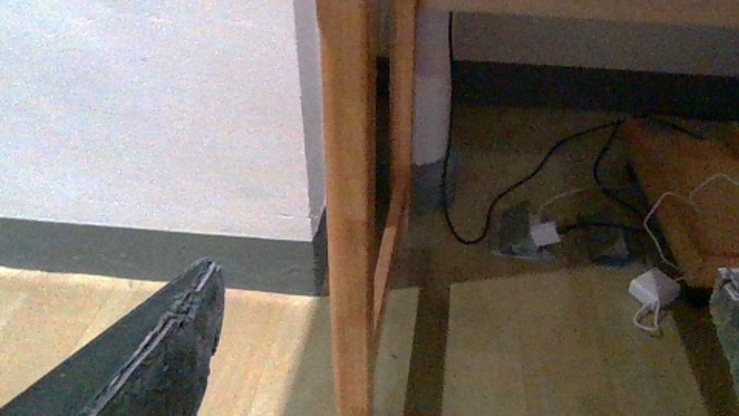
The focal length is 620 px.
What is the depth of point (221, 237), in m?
0.925
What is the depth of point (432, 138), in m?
1.081
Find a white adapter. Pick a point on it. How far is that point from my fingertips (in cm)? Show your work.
Where the fingertips would meet: at (466, 287), depth ≈ 10.2 cm
White adapter: at (651, 288), depth ≈ 94.4 cm
Forward = object depth − fingertip depth = 94.4 − 10.2 = 84.2 cm
Right of the fingertips ≈ 35.9 cm
Down from the fingertips ≈ 18.0 cm
Total distance = √(forward² + right² + down²) = √(84.2² + 35.9² + 18.0²) = 93.3 cm
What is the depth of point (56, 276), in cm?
98.7
